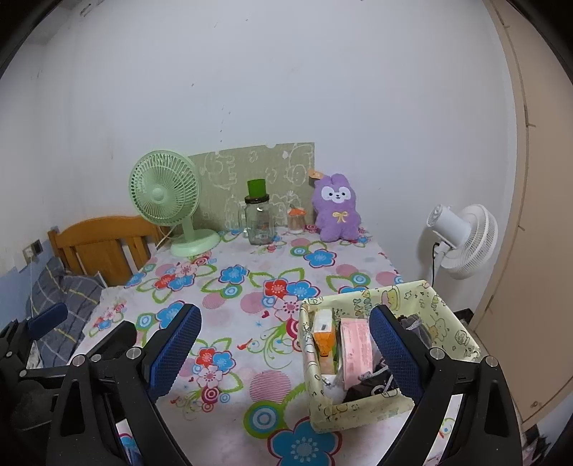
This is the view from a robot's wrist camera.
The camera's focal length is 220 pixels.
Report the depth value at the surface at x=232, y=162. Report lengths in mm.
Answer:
680mm
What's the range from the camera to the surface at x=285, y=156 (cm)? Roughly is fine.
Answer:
67cm
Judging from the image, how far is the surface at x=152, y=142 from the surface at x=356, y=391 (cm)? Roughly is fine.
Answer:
89cm
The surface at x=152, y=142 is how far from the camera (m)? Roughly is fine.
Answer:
0.63m
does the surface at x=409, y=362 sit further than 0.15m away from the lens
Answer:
No
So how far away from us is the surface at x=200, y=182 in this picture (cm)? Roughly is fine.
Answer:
54cm
